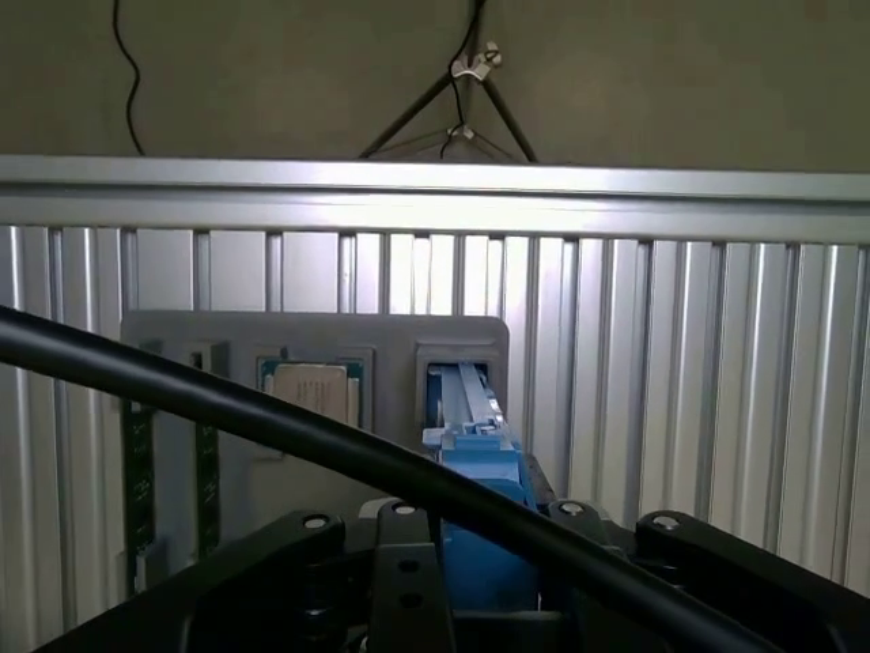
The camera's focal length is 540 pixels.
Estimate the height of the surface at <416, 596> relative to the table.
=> Approximately 21.5 centimeters
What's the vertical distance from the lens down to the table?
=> Approximately 28.9 centimeters
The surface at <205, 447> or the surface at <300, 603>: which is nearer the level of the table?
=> The surface at <205, 447>
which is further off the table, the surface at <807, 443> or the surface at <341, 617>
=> The surface at <341, 617>
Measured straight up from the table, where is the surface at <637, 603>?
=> Approximately 21.7 centimeters
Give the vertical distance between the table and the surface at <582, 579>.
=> Approximately 21.4 centimeters
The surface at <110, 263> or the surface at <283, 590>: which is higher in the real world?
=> The surface at <283, 590>
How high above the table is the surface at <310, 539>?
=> Approximately 19.6 centimeters
